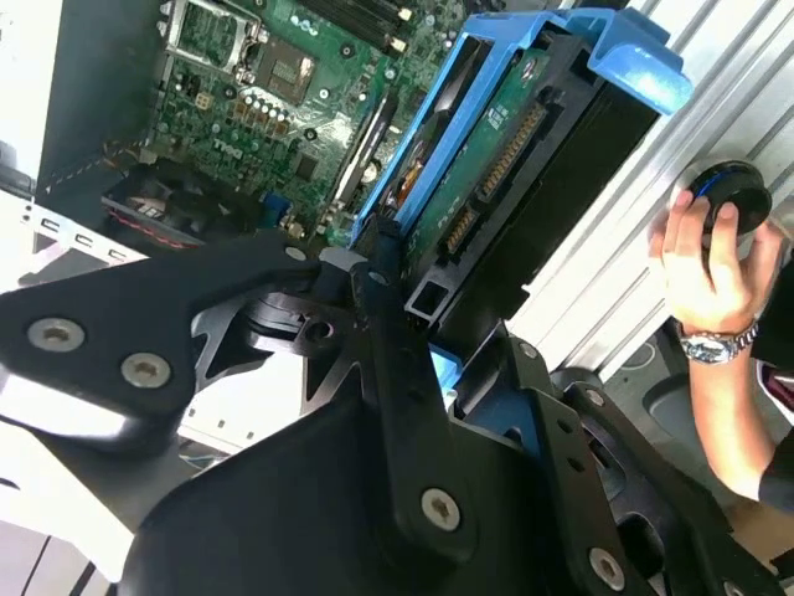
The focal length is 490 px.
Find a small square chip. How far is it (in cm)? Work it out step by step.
Location: (285, 73)
Endpoints: (262, 59), (309, 83)
Apparent size = √((309 − 262)² + (83 − 59)²) = 53 px
Actual size ≈ 4.2 cm
Depth = focal length × actual size ÷ apparent size = 490 × 4.2 ÷ 53 = 38.8 cm
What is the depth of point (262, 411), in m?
0.63
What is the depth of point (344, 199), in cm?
38.5
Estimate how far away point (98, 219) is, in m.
0.33
